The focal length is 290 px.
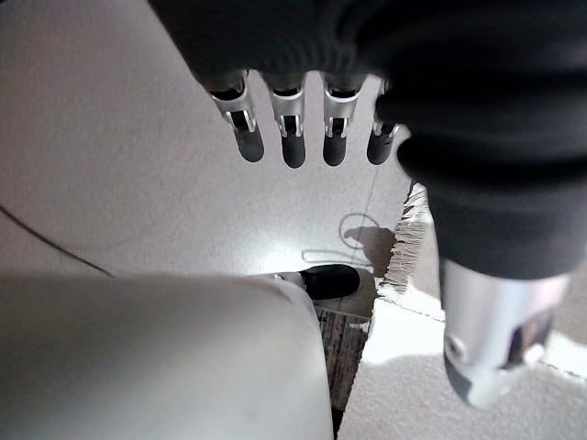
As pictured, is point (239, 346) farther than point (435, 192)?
Yes

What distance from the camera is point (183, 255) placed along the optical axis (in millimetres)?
640

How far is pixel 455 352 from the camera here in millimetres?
101

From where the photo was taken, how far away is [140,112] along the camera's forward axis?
0.654 metres

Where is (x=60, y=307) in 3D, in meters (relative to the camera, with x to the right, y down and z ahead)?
(-0.075, 0.022, 0.090)

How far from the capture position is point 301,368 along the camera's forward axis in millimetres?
152

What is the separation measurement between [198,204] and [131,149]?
203mm

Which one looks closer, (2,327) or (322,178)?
(2,327)

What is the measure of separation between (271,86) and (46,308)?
0.408 ft

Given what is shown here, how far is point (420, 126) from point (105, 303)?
0.362 ft

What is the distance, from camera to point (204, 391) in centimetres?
10.3

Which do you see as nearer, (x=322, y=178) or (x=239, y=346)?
(x=239, y=346)

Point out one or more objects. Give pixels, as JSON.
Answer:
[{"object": "floor", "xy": [110, 165]}]

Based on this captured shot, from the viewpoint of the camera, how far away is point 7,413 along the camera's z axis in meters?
0.063

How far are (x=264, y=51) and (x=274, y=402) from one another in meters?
0.132

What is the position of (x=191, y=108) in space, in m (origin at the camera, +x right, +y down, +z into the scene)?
(-0.240, -0.283, 0.637)

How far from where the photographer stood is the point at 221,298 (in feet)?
0.461

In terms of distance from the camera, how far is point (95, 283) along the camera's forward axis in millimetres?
107
